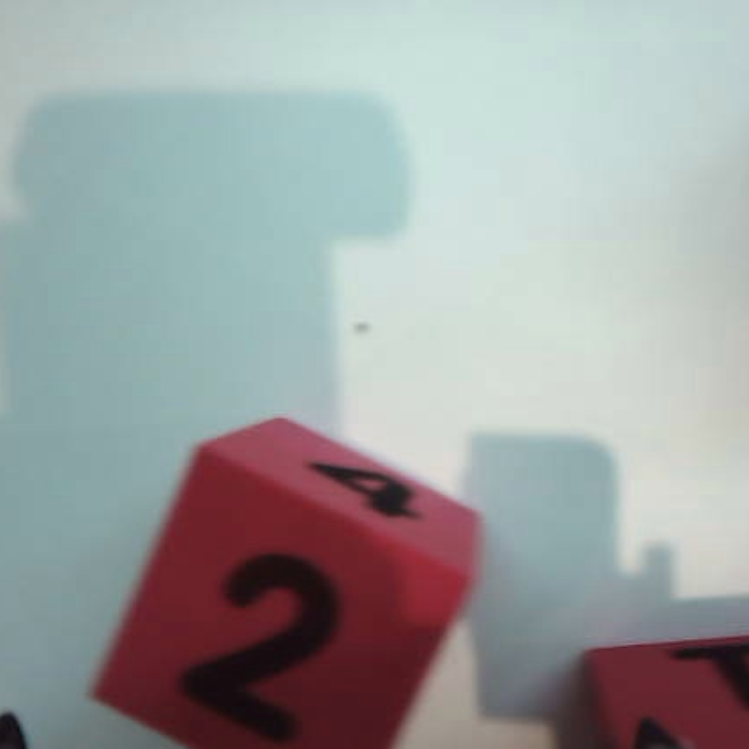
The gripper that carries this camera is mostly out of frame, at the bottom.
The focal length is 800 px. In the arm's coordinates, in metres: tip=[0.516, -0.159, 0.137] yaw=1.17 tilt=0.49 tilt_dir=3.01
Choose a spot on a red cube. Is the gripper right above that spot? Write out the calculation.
Red cube: at (285, 620)
Where the gripper would land: (377, 649)
Offset right in the image ≈ -0.016 m
Offset up in the image ≈ 0.004 m
Image right, in the arm's axes = (cos(yaw), sin(yaw)) = (cos(1.17), sin(1.17)) = (0.390, 0.921)
Image up, in the arm's axes = (-sin(yaw), cos(yaw)) = (-0.921, 0.390)
Move = offset right · image right + offset up · image up = -0.016 · (0.390, 0.921) + 0.004 · (-0.921, 0.390) = (-0.010, -0.013) m
Target = tip + move = (0.516, -0.159) + (-0.010, -0.013) = (0.506, -0.172) m
Distance to move = √((-0.010)² + (-0.013)²) = 0.016 m
Lined up (within 0.02 m)? 0.016 < 0.02, so yes
